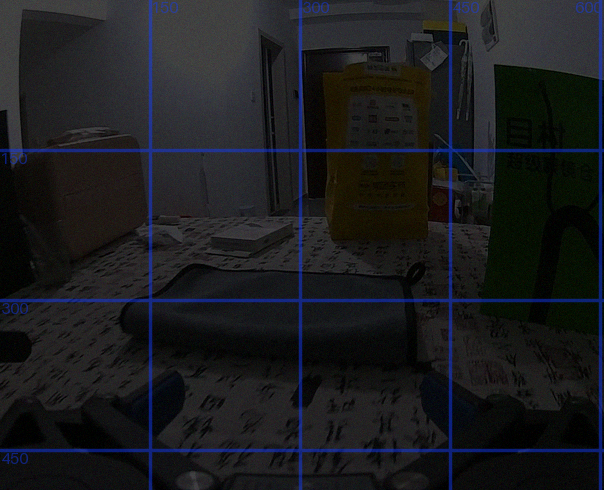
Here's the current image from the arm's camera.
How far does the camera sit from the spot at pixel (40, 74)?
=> 3.08 meters
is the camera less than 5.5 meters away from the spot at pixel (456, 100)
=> yes
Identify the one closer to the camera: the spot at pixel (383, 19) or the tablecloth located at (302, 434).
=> the tablecloth located at (302, 434)
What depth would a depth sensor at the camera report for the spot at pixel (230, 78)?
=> 2.82 meters
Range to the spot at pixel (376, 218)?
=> 0.62 meters
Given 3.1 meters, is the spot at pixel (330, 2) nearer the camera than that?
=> no
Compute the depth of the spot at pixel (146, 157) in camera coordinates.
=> 3.06 meters
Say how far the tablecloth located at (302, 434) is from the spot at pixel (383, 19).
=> 5.01 meters
